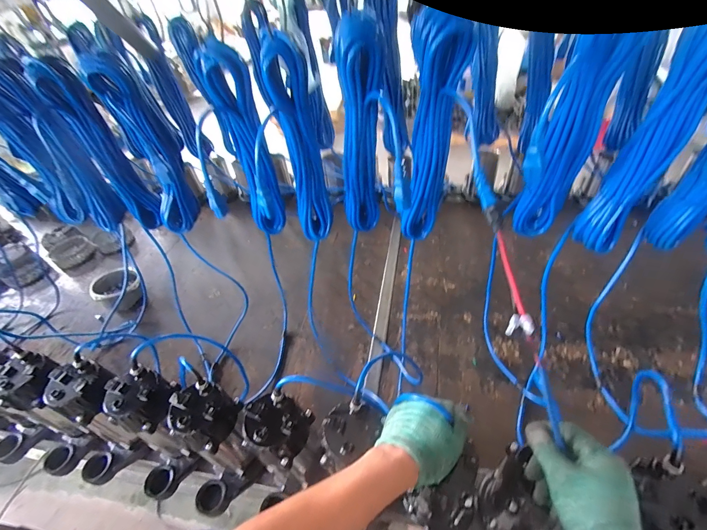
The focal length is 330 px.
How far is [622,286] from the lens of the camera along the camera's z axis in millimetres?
811

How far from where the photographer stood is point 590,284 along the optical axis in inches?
33.50

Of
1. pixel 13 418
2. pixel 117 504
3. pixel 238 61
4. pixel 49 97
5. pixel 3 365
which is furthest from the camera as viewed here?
pixel 117 504

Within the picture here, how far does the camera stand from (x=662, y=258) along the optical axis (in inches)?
31.17

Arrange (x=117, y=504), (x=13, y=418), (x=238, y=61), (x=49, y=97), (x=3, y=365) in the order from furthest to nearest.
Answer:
(x=117, y=504)
(x=13, y=418)
(x=3, y=365)
(x=49, y=97)
(x=238, y=61)

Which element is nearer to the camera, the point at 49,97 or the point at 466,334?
the point at 49,97

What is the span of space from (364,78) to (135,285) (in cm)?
95.1

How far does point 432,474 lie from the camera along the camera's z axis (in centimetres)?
39.0

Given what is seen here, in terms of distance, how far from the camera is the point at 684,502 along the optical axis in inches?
14.96

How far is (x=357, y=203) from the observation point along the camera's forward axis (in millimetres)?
597

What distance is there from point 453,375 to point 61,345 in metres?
1.11

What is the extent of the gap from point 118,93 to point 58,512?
193.2 centimetres

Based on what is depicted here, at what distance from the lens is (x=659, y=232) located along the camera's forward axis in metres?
0.54

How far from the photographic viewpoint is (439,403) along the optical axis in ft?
1.47

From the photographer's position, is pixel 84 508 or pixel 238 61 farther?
pixel 84 508

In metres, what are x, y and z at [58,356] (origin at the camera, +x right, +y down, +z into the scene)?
(-0.868, 0.268, 0.972)

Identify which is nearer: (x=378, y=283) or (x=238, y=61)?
(x=238, y=61)

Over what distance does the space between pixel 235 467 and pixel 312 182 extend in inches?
21.19

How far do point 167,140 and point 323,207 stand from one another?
341mm

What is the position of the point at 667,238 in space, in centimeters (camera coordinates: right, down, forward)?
(51.2, -4.4, 53.9)

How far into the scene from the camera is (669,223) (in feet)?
1.73

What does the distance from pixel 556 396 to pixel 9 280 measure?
5.854 feet

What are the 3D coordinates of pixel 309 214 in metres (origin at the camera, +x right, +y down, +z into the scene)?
(-0.085, -0.097, 0.631)
